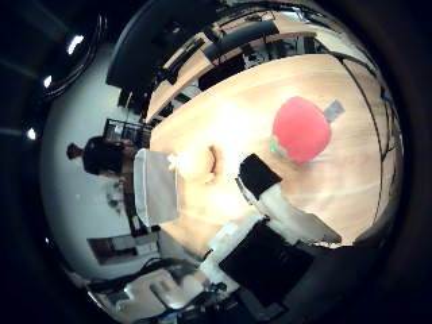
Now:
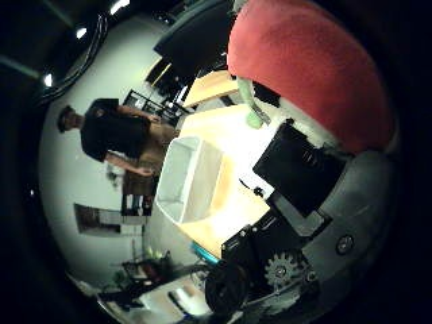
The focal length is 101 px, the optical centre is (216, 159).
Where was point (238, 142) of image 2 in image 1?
[184, 141]
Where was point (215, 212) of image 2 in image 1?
[182, 212]
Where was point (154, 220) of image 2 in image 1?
[164, 234]
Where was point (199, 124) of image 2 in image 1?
[159, 135]
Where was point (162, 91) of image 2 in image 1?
[137, 110]
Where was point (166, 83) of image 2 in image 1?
[138, 101]
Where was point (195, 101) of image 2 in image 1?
[152, 115]
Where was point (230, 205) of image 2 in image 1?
[189, 202]
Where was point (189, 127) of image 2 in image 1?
[154, 139]
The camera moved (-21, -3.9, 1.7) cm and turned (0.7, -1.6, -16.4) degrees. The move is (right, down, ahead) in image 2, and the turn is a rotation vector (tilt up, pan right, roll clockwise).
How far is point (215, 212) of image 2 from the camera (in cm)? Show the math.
Same point in image 1: (182, 212)
Lens distortion: too large to triangulate
Estimated depth: about 42.3 cm
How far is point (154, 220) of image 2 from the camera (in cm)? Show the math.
Same point in image 1: (164, 234)
Lens distortion: too large to triangulate
Estimated depth: about 202.7 cm
